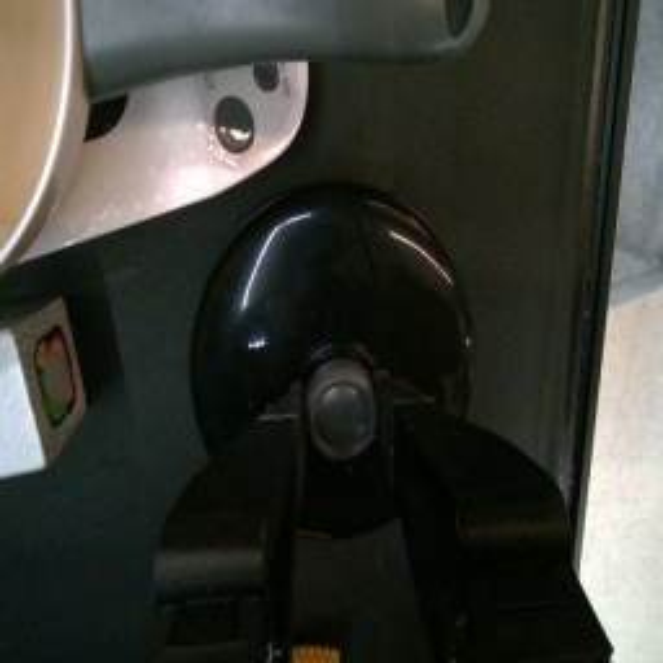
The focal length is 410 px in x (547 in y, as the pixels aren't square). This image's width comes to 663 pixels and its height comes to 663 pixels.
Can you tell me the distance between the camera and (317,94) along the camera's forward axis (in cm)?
16.5

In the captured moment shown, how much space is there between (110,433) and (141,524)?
4.0cm

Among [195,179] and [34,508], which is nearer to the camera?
[195,179]

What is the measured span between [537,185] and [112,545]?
0.245 meters

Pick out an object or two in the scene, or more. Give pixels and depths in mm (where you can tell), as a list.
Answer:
- glossy black domed pot lid [332, 325]
- round grey knob [337, 405]
- dark worktop [519, 156]: 185 mm
- grey metal pan [71, 125]

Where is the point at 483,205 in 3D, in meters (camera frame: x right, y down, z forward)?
(0.070, -0.045, 0.188)

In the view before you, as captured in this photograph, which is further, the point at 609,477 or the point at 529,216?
the point at 609,477

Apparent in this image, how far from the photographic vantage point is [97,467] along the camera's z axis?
19.0 cm

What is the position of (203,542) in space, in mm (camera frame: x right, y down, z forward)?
(-23, 27, 70)

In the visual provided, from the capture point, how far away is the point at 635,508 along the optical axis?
0.883 feet

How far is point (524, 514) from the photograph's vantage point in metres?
0.072

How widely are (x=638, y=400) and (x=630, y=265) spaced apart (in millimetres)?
69

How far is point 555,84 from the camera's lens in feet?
0.588

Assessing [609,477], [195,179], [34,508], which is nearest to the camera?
[195,179]

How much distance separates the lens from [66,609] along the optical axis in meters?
0.206

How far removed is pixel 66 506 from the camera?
19.2cm

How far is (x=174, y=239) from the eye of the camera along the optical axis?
170 millimetres

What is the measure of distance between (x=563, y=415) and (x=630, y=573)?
13.3 centimetres
